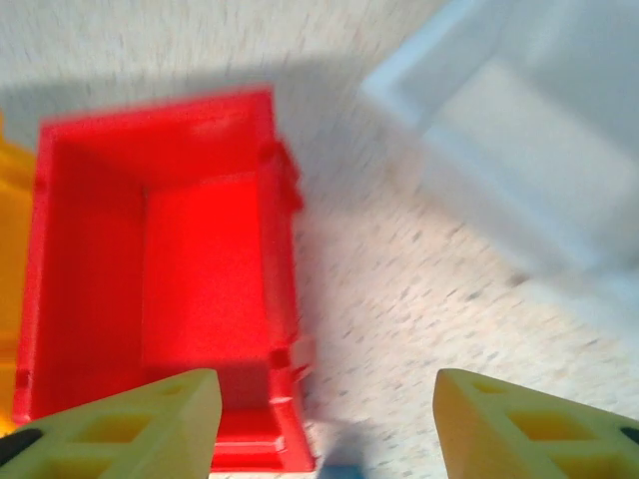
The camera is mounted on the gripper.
From the hand camera's perspective, the white bin at pixel (x=515, y=92) is offset from the gripper centerline by 2 in up.
The lateral offset of the red plastic bin at pixel (x=161, y=276) from the gripper fingertips is 4 in to the left.
The lateral offset of the white bin at pixel (x=515, y=92) from the gripper fingertips is 5 in to the right.
In the gripper's forward direction, the gap from the tips to the white bin at pixel (x=515, y=92) measures 8 in.
From the viewpoint of this photo, the red plastic bin at pixel (x=161, y=276) is 10 in away.
